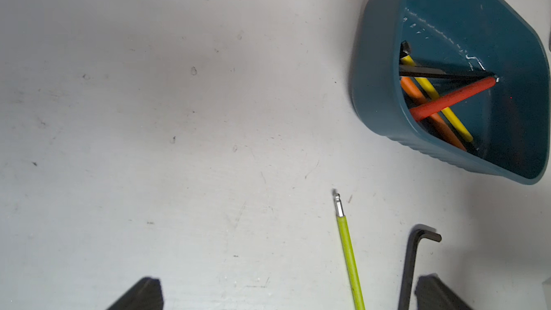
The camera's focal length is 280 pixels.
What's the distance between the gripper's fingertips and the dark teal storage box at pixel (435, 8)?
It measures 29.9 cm.
